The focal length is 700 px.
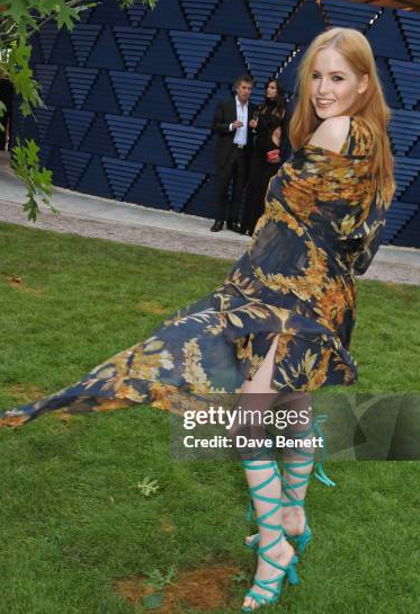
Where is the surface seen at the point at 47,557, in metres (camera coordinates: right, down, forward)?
(-0.66, 1.02, 2.88)

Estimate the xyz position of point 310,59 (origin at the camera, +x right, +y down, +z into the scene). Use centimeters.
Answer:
(33, -82, 233)

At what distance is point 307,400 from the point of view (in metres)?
2.77

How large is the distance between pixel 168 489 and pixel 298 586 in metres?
0.89

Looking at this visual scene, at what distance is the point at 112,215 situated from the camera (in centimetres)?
1110

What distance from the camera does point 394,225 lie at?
11349 mm

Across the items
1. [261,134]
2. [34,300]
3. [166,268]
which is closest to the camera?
[34,300]

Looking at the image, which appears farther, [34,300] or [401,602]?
[34,300]

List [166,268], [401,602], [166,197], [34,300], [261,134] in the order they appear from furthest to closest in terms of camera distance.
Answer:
[166,197]
[261,134]
[166,268]
[34,300]
[401,602]

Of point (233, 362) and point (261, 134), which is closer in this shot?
point (233, 362)

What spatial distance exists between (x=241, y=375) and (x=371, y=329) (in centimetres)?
444

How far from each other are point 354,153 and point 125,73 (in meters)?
10.6

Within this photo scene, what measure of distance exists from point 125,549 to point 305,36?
31.9ft

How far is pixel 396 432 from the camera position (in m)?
4.55

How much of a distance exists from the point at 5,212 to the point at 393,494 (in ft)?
26.0

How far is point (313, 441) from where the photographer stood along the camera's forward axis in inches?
109

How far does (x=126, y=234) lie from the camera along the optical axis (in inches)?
381

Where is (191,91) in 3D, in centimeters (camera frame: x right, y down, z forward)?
(-29, -350, 1149)

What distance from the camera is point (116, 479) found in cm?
351

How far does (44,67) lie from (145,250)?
20.6 feet

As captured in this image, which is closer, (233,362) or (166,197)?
(233,362)

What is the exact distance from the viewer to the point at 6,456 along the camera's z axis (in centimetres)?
360

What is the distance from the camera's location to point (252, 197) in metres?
10.1
